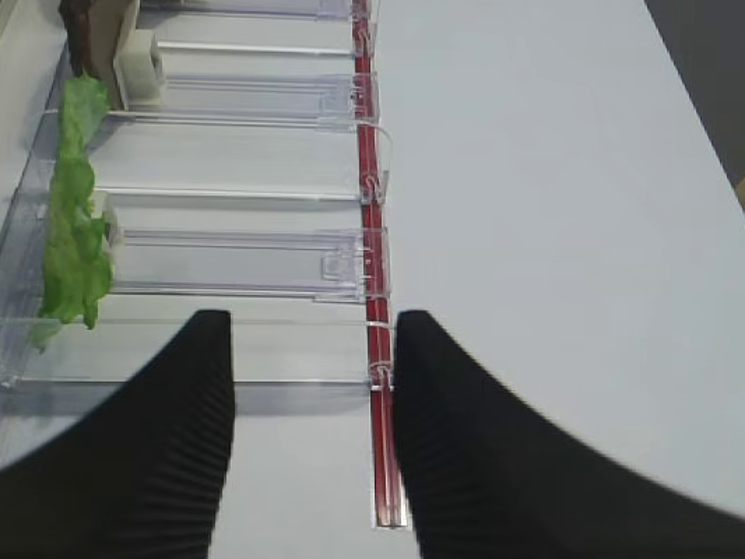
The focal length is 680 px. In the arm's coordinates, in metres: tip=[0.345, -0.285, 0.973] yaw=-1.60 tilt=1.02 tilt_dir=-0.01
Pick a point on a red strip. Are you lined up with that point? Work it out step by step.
Red strip: pixel (373, 309)
Where the gripper would land if it went straight down: (320, 543)
Offset right in the picture ≈ 0.025 m
Offset up in the picture ≈ 0.101 m
Picture right, in the arm's axes = (cos(yaw), sin(yaw)) = (cos(-1.60), sin(-1.60)) = (-0.029, -1.000)
Picture up, in the arm's axes = (-sin(yaw), cos(yaw)) = (1.000, -0.029)
Move = offset right × picture right + offset up × picture up = 0.025 × (-0.029, -1.000) + 0.101 × (1.000, -0.029) = (0.100, -0.028) m
Goal = tip + move = (0.345, -0.285) + (0.100, -0.028) = (0.445, -0.313) m
Length of the move = √(0.100² + (-0.028)²) = 0.104 m
Lined up (within 0.02 m)? 0.104 ≥ 0.02, so no
